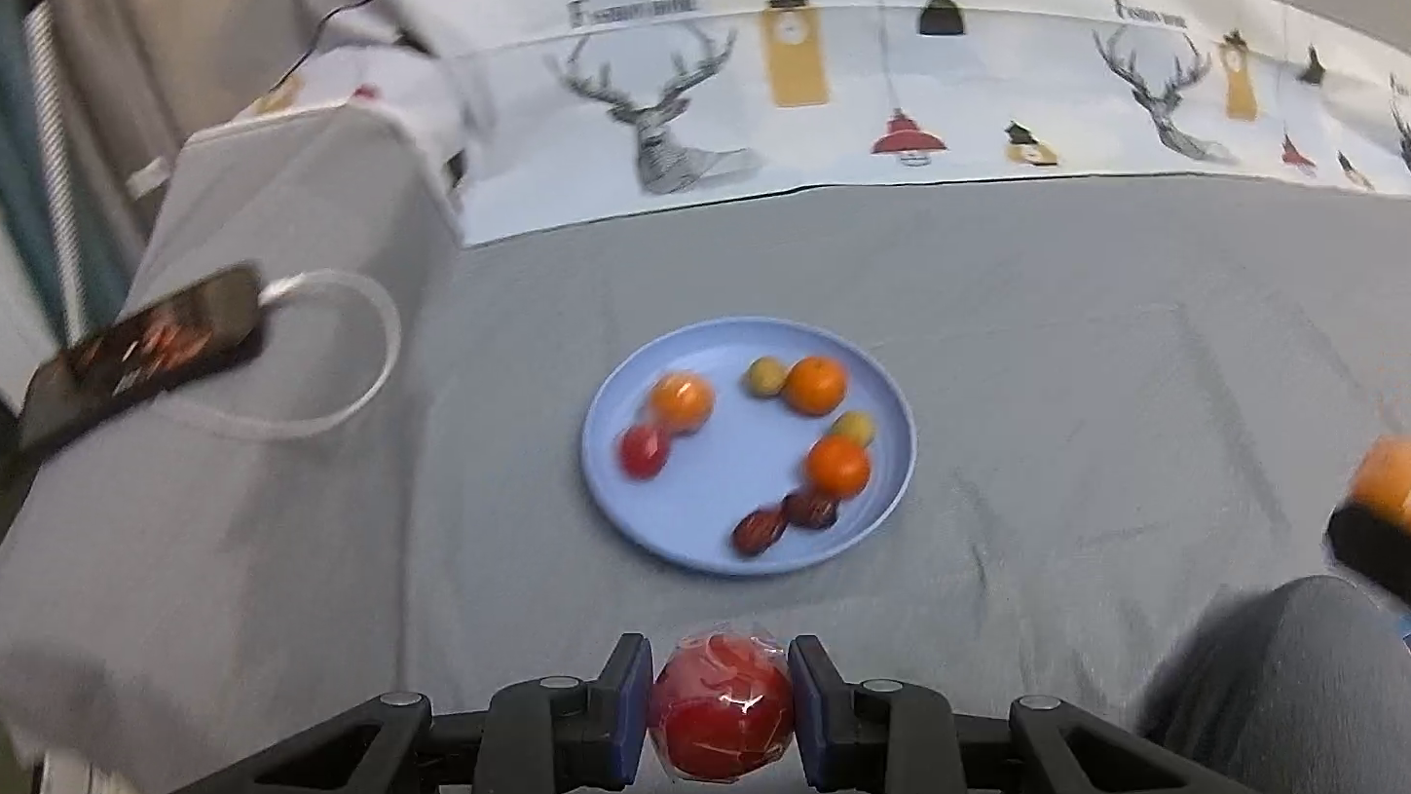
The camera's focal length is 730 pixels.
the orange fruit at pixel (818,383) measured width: 3.9 centimeters
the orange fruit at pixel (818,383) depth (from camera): 45.8 centimeters
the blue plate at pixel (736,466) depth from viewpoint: 44.7 centimeters
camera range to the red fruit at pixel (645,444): 43.1 centimeters
